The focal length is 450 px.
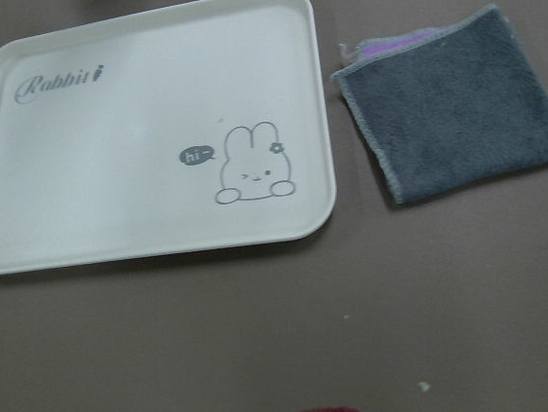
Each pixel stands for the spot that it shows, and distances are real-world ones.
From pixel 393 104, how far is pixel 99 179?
0.233 metres

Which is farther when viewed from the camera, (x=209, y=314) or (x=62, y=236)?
(x=62, y=236)

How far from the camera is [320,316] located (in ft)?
0.953

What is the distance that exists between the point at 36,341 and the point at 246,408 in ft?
0.534

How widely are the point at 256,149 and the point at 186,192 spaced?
2.43 inches

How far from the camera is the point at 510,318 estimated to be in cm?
26.7

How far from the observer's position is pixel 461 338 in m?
0.269

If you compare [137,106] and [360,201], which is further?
[137,106]

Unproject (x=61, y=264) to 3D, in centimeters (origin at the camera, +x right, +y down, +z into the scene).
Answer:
(-15.5, 4.3, 33.2)

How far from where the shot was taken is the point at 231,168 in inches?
13.27

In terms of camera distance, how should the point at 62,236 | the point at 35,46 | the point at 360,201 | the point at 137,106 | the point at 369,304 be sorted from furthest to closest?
the point at 35,46 > the point at 137,106 > the point at 62,236 > the point at 360,201 > the point at 369,304

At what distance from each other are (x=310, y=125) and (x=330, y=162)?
0.041 m

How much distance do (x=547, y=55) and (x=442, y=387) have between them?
0.239 metres

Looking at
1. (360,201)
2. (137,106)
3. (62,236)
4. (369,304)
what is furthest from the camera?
(137,106)

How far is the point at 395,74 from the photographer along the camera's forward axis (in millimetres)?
324

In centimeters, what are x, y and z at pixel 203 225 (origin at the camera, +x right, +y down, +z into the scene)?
(-5.1, 1.4, 32.6)

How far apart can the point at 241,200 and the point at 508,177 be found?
181 millimetres

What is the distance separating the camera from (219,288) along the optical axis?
310 mm

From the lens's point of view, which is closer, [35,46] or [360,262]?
[360,262]

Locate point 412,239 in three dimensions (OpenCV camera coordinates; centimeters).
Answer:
(9.0, 2.2, 29.4)

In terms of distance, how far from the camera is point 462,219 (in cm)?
29.2

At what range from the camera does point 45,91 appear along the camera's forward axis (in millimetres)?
402

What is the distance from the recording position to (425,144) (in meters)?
0.302
